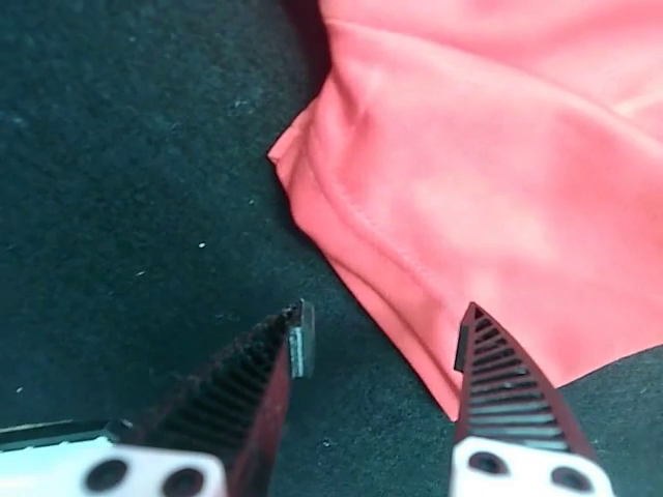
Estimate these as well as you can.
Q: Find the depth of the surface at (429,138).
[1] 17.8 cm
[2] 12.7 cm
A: 2
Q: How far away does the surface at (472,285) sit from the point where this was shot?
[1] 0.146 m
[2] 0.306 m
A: 1
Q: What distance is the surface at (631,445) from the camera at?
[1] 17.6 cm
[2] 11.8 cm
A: 1
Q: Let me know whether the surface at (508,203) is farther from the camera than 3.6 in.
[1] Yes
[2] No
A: 1
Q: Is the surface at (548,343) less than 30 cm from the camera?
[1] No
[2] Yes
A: 2
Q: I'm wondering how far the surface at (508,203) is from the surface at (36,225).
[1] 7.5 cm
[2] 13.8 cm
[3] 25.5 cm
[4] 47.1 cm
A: 2
